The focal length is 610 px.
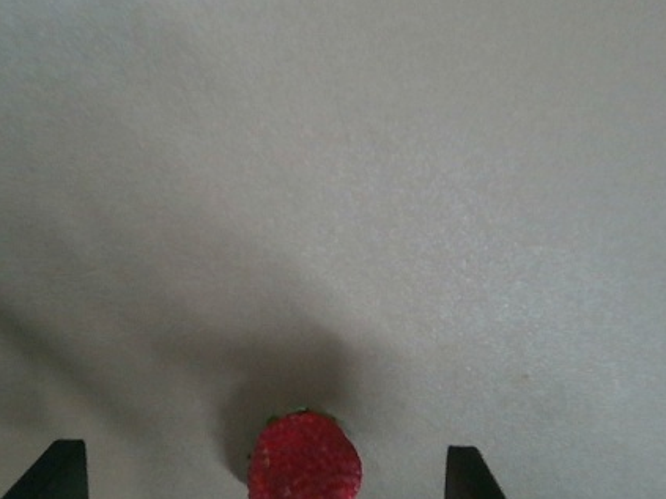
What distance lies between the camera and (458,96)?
169 millimetres

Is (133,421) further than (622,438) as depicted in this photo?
No

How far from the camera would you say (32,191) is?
156mm

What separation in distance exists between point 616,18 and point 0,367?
0.641ft

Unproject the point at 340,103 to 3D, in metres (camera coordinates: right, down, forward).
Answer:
(0.002, -0.039, 0.165)

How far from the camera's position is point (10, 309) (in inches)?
6.28

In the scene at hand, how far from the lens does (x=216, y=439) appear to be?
173mm

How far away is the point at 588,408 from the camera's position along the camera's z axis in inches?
7.40

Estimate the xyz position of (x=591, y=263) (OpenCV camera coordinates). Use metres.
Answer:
(0.075, 0.004, 0.182)

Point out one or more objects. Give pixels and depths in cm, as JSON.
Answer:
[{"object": "berry", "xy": [304, 471], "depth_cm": 15.3}]

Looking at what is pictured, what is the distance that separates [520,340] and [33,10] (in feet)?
0.53

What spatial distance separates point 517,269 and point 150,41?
0.391 feet

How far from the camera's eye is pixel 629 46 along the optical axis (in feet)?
0.57

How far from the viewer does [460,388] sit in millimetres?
181

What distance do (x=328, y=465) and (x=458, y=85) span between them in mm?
107

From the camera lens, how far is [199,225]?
16.4 cm

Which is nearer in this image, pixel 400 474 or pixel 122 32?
pixel 122 32
